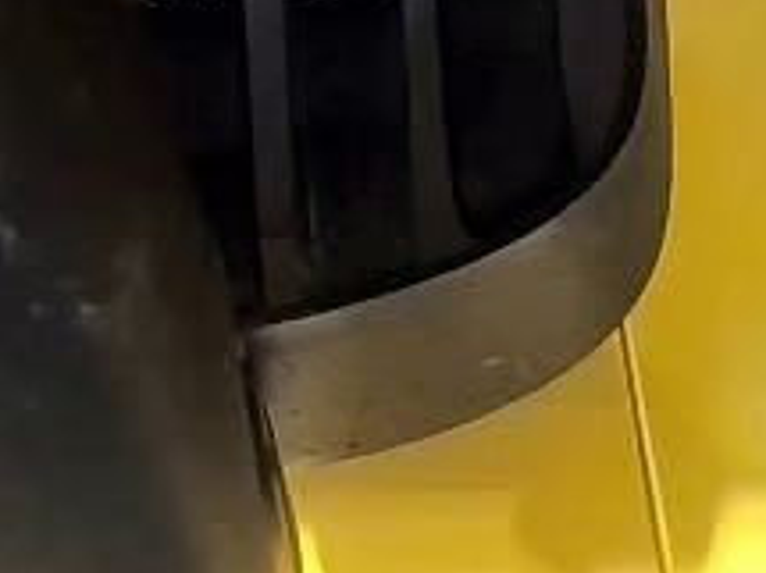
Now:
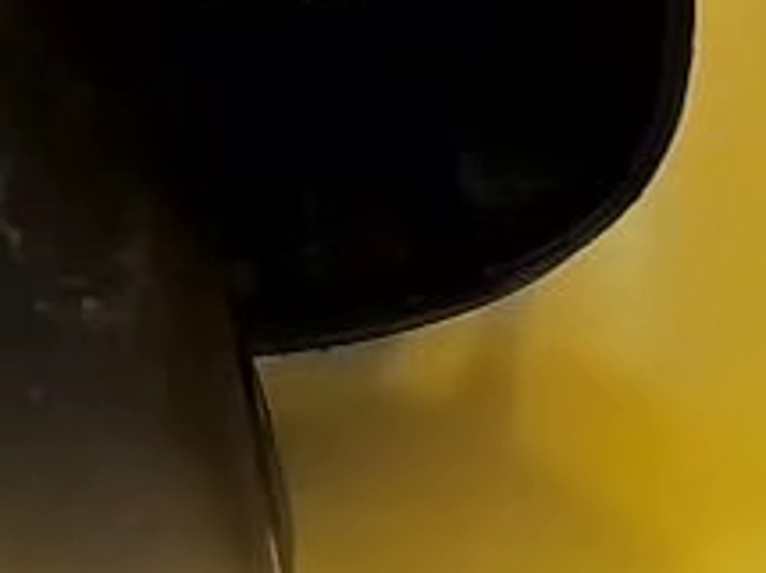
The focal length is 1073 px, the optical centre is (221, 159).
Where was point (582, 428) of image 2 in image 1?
hidden
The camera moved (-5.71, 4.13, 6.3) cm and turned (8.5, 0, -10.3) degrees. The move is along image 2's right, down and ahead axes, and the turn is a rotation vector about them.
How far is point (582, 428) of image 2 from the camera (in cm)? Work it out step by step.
Match in image 1: hidden, so can't triangulate
Depth by eye ≈ 12.8 cm
